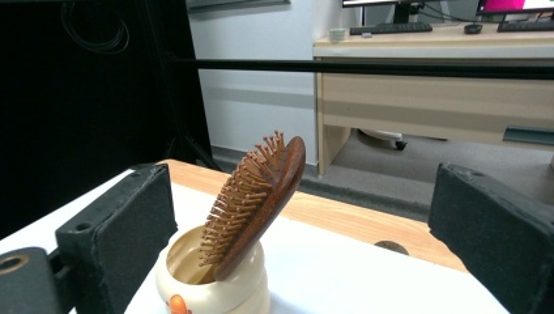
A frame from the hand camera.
**Depth of the surface at (382, 136) from the viewer? Answer in a sentence.**
I'd say 1.83 m.

**Depth of the surface at (137, 60) from the viewer? Answer in a sentence.**
I'd say 1.43 m.

**Depth of the surface at (105, 134) from the viewer? Answer in a sentence.**
I'd say 1.38 m.

**Depth of the surface at (460, 300) from the viewer? Answer in a sentence.**
I'd say 0.30 m.

**Depth of the surface at (273, 224) from the viewer? Answer in a sentence.**
I'd say 0.44 m.

**Depth of the surface at (331, 182) from the viewer? Answer in a sentence.**
I'd say 1.59 m.

**How far away does the surface at (297, 132) sit from the point where this was shot? Tell me briefly.**
1.56 m from the camera.

**distance from the surface at (105, 134) to the surface at (297, 132)? Answer in a sentence.**
I get 0.97 m.

